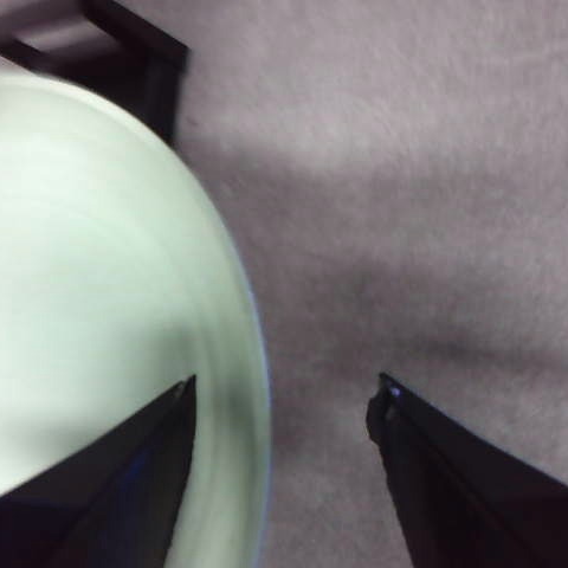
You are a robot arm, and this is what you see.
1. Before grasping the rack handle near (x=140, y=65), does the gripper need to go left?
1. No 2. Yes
2. Yes
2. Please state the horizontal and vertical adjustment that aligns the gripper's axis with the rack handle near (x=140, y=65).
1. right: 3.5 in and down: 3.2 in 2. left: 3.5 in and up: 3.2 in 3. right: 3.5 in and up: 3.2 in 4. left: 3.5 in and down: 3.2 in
2. left: 3.5 in and up: 3.2 in
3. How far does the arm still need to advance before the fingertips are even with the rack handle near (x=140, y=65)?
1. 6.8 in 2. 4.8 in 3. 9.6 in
3. 9.6 in
